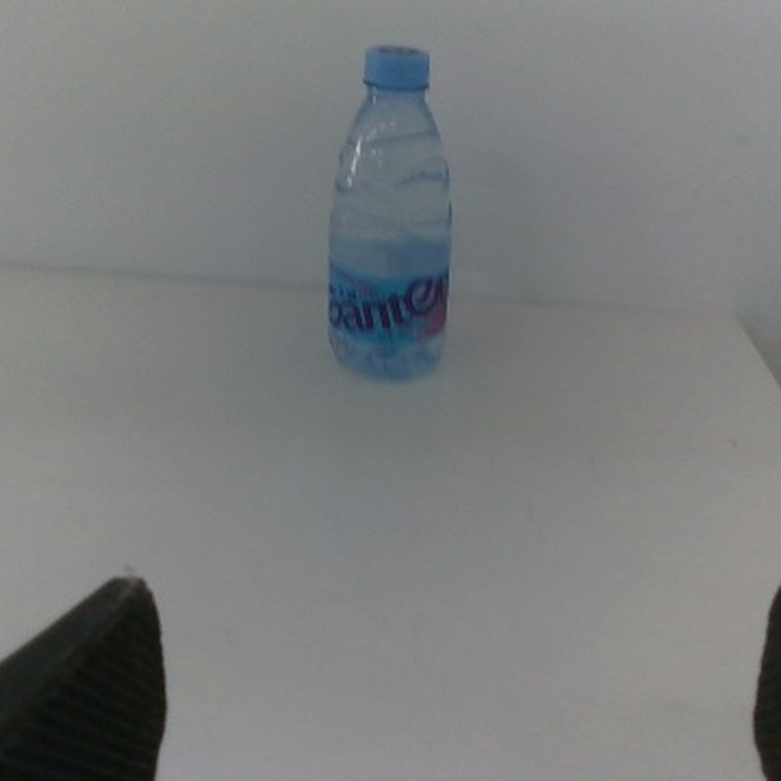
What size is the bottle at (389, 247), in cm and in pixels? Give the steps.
True size: about 17.1 cm
Edges: (387, 378), (394, 46)
Apparent size = sqrt((394 - 387)^2 + (378 - 46)^2) = 332 px
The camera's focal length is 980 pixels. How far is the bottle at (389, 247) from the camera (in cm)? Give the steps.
Distance = focal length * true size / apparent size = 980 * 17.1 / 332 = 50.5 cm
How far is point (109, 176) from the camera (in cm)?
61.1
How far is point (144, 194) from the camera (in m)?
0.62
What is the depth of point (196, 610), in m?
0.37
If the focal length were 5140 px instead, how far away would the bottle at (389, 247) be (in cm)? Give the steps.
Distance = focal length * true size / apparent size = 5140 * 17.1 / 332 = 264.7 cm
